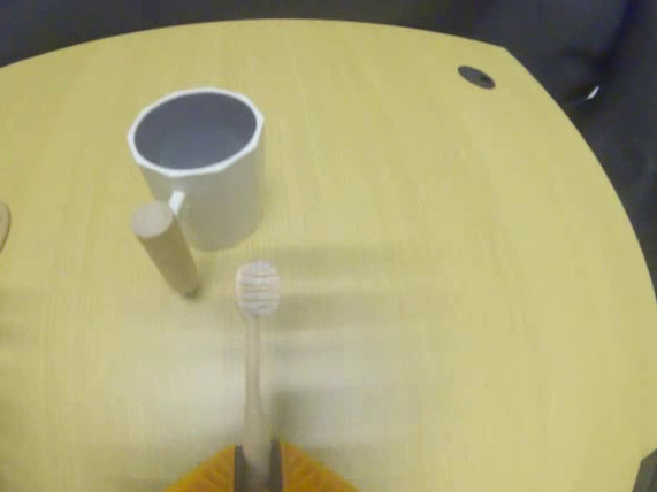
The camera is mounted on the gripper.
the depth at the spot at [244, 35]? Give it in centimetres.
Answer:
The spot at [244, 35] sits about 39.4 centimetres away.
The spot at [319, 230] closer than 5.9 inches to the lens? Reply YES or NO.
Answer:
NO
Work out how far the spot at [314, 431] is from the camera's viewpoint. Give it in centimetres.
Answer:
Estimated at 18.5 centimetres.
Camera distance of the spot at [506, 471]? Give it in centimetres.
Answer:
Around 18.6 centimetres.
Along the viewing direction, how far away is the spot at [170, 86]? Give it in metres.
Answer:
0.319 metres or so.
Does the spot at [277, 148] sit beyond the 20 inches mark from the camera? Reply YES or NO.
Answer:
NO
